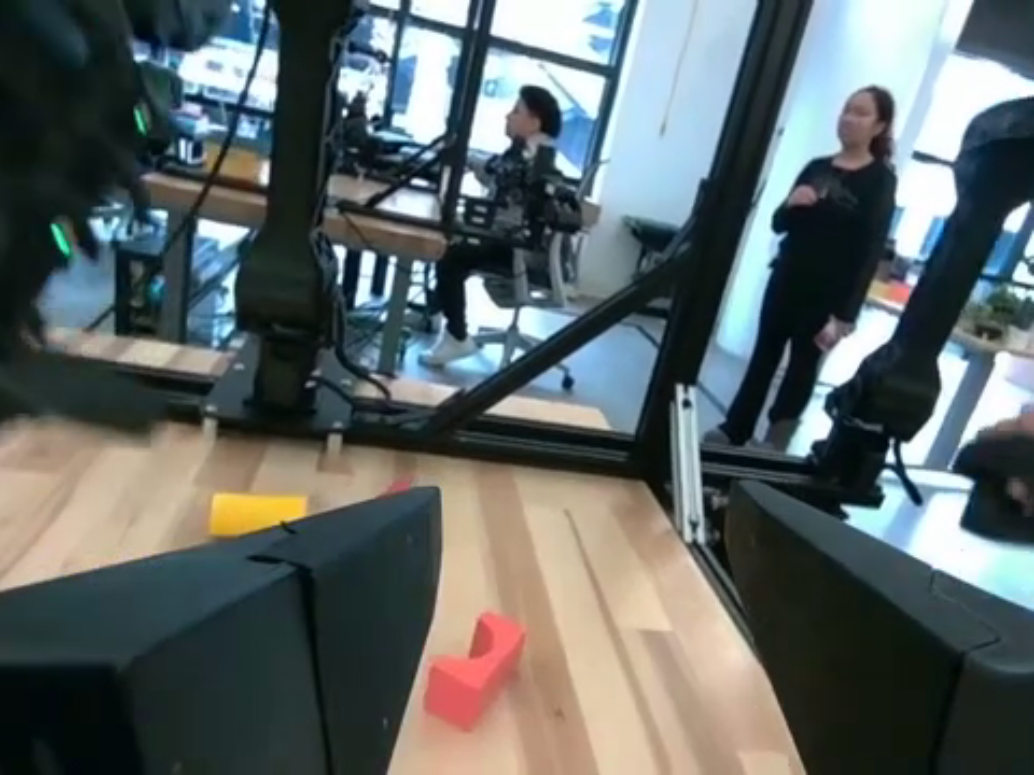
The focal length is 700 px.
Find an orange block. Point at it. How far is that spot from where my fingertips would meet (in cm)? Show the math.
Where the fingertips would meet: pixel (584, 516), depth ≈ 11.0 cm
Orange block: pixel (466, 679), depth ≈ 36.7 cm
Forward = object depth - fingertip depth = 36.7 - 11.0 = 25.7 cm
Right of the fingertips ≈ -3.8 cm
Down from the fingertips ≈ 13.2 cm
Distance = √(forward² + right² + down²) = √(25.7² + (-3.8)² + 13.2²) = 29.1 cm
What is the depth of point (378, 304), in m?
2.460
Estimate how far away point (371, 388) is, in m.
0.748
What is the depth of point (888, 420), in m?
0.722
